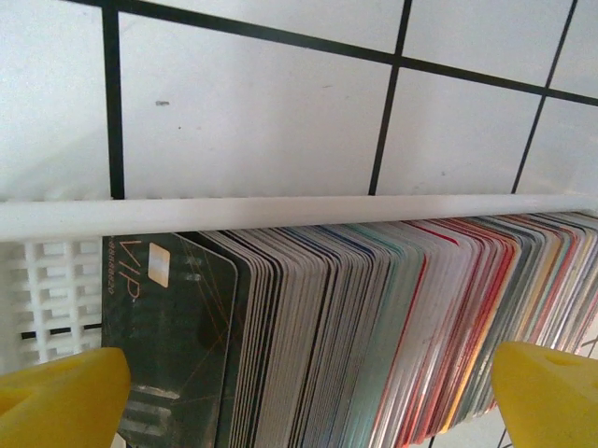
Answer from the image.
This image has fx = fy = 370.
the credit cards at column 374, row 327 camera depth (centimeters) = 10.5
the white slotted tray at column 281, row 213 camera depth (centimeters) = 9.6
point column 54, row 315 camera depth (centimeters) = 11.9
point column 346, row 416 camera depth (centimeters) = 11.4
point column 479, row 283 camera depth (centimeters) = 12.1
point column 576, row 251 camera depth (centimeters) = 14.4
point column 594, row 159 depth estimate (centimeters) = 23.1
